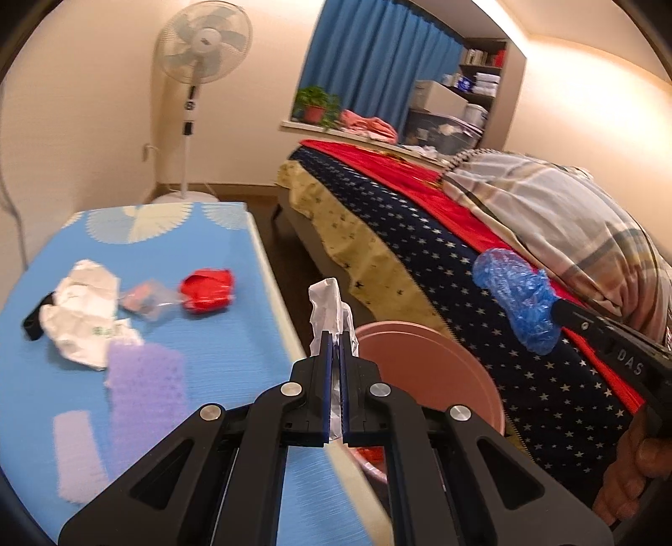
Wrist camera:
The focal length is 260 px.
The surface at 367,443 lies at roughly 0.06 metres from the camera.
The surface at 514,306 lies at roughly 0.15 metres from the camera.
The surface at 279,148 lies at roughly 1.43 metres from the camera.
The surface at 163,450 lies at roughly 0.04 metres from the camera.
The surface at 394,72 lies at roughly 1.85 metres from the camera.
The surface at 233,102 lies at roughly 1.13 metres from the camera.
